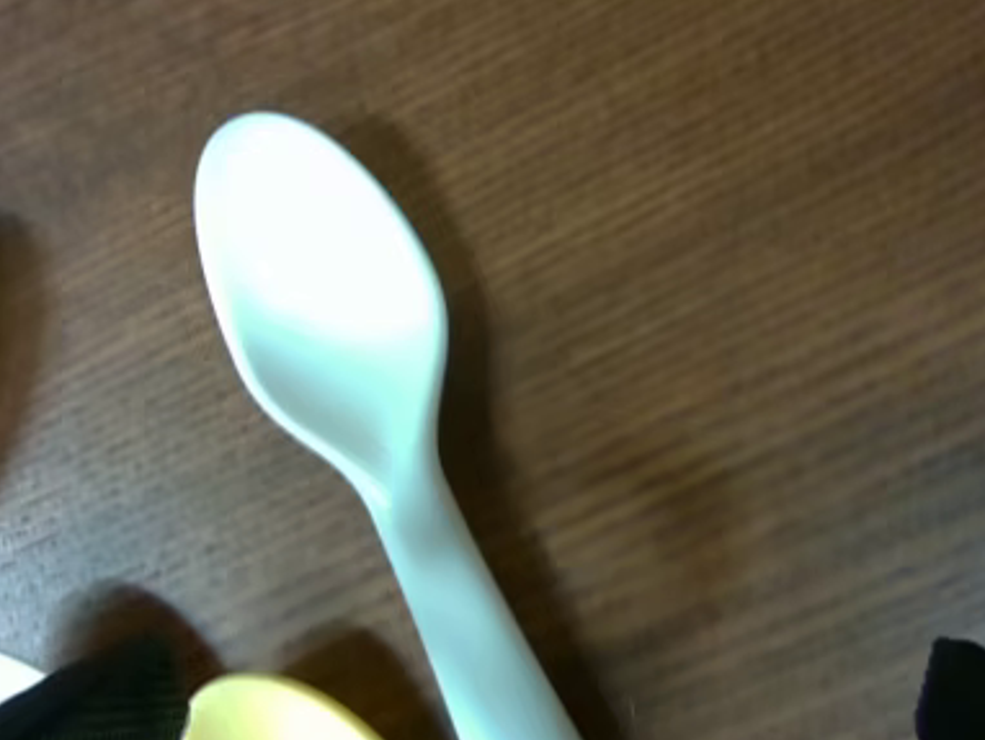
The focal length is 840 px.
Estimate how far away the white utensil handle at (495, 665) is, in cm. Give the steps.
Physical span ≈ 1.5 cm
Opposite edges: (443, 694), (529, 647)
Span in pixels = sqrt((529 - 443)^2 + (694 - 647)^2) = 98 px
Distance from the camera = focal length * physical span / span in pixels = 840 * 1.5 / 98 = 12.9 cm
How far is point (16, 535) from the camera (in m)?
0.14
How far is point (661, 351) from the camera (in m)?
0.13
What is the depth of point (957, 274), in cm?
13.0
